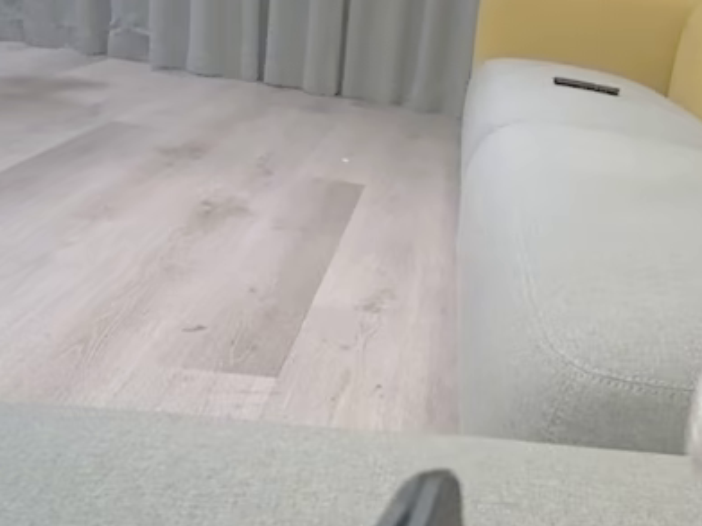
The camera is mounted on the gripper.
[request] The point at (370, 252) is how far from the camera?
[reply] 1933 mm.
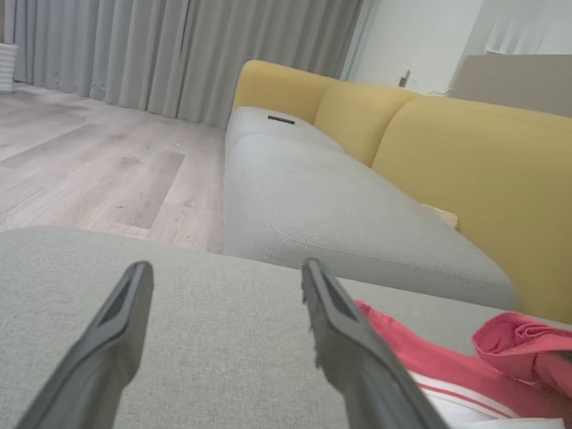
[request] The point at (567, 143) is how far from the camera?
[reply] 902 mm.
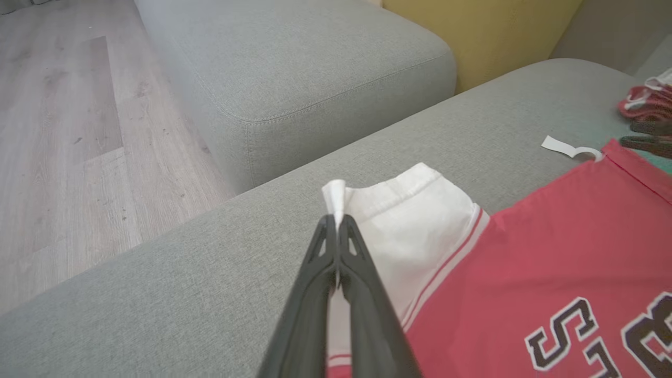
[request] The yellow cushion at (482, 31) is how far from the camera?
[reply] 558 mm.
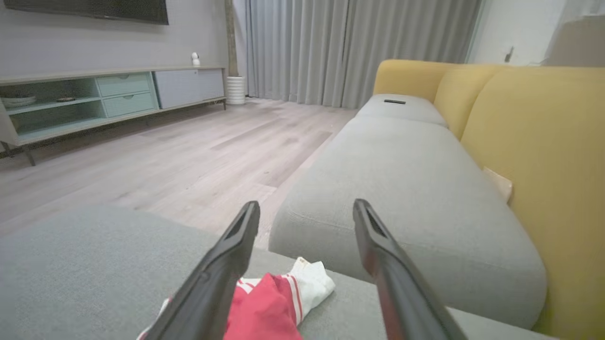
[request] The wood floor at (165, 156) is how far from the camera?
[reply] 1580 mm.
